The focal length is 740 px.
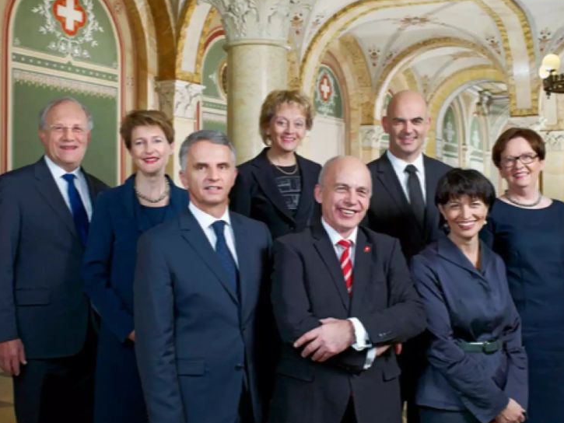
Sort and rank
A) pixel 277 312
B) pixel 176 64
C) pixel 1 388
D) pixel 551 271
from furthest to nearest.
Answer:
1. pixel 176 64
2. pixel 1 388
3. pixel 551 271
4. pixel 277 312

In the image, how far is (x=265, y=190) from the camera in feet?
10.6

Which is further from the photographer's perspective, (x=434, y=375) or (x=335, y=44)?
(x=335, y=44)

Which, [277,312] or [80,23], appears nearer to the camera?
[277,312]

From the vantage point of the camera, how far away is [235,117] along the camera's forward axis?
615cm

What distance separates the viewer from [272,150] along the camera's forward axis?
3.32 metres

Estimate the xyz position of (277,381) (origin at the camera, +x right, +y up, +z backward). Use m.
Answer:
(-0.02, -0.57, -2.47)

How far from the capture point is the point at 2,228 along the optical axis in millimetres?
3049

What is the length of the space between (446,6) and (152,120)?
11390mm

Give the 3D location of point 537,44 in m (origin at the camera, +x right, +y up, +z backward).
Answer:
(4.81, 3.14, -13.81)

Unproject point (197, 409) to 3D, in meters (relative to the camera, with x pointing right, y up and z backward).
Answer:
(-0.27, -0.64, -2.38)

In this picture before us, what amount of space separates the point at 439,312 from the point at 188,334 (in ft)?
2.90

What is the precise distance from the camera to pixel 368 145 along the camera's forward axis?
16151 mm

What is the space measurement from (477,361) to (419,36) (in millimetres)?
13627

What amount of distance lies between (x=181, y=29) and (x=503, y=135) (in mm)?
7031

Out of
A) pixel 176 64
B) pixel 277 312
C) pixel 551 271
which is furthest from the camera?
pixel 176 64

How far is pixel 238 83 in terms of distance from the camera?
19.9 ft

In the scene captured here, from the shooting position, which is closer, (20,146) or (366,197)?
(366,197)

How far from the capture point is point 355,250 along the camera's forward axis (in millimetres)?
2548

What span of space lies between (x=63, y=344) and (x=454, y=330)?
5.27 ft

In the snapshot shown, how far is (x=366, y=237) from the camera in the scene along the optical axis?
103 inches

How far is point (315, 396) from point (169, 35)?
26.3 feet

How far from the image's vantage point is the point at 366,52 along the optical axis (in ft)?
52.2
